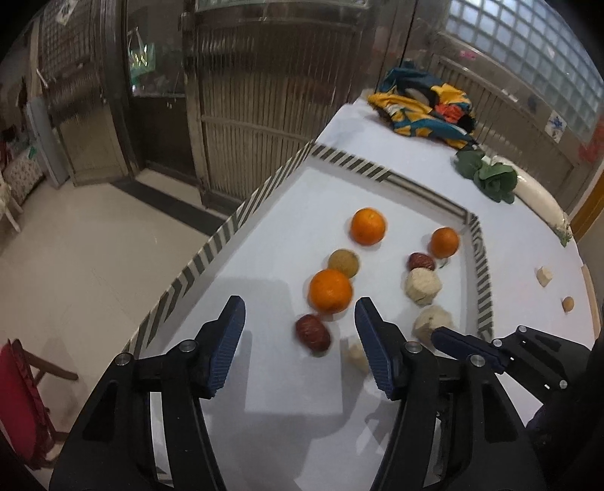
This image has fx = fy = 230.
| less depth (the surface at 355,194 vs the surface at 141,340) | surface at 141,340 |
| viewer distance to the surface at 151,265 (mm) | 1035 |
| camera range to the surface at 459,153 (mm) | 356 |
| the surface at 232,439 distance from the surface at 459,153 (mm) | 536 |
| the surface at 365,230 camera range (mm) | 195 |
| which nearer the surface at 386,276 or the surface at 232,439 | surface at 232,439 |
